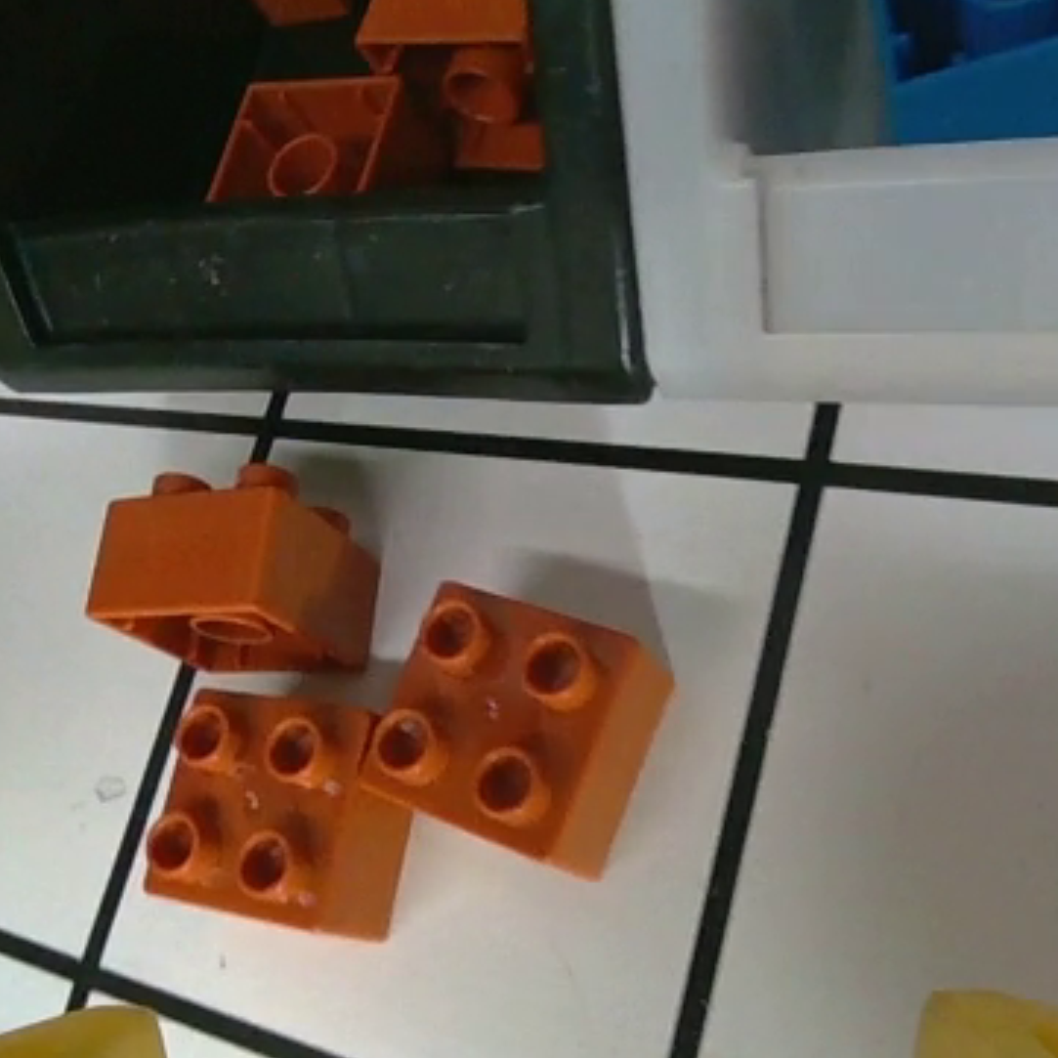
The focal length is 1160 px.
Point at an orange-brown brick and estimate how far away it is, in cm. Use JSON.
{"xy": [520, 725], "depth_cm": 15.3}
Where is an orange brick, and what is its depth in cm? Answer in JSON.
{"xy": [238, 578], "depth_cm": 16.3}
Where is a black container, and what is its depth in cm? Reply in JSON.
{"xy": [57, 65], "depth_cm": 18.7}
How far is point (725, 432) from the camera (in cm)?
17.6
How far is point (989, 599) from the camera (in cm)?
15.4
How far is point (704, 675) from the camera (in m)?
0.166
